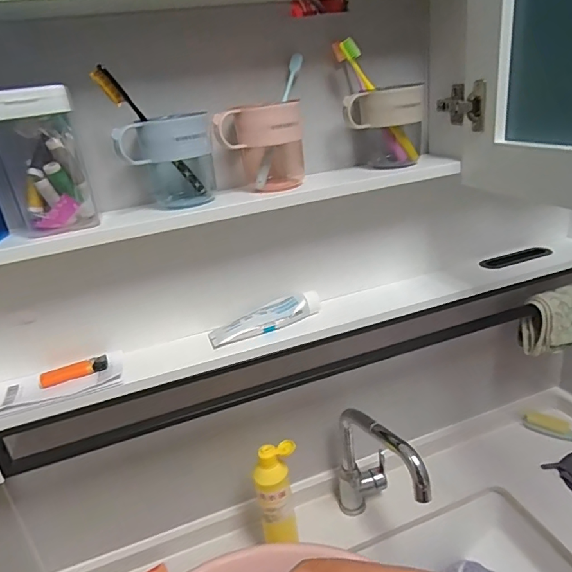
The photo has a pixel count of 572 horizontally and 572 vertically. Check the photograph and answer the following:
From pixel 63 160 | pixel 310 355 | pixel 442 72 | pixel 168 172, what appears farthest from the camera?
pixel 310 355

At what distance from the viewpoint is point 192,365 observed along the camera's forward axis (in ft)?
2.01

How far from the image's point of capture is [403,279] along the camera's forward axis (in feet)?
2.57

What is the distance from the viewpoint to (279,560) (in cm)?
56.0

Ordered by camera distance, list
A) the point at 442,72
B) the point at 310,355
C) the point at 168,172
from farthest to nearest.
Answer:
the point at 310,355, the point at 442,72, the point at 168,172

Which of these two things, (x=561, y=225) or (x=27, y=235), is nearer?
(x=27, y=235)

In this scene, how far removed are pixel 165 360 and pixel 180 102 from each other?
356mm

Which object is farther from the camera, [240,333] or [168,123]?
[240,333]

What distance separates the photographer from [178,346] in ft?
2.12

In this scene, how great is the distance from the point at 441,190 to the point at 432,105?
13.6 cm

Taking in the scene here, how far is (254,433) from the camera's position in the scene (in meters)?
0.90

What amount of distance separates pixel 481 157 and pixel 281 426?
0.58 metres

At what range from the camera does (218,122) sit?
530 mm

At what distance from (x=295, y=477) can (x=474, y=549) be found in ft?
1.14

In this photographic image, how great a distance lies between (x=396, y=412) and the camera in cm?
98.2

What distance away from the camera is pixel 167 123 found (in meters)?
0.52

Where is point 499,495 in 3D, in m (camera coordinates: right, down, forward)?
(0.384, 0.378, 0.827)

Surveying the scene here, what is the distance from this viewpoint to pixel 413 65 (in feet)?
2.16

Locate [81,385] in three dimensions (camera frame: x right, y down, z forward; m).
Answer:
(-0.250, 0.121, 0.560)

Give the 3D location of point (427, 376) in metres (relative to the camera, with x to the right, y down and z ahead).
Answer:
(0.298, 0.190, 0.965)

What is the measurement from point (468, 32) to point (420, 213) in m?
0.24

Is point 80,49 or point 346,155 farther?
point 346,155

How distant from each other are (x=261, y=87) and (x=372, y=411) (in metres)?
0.69
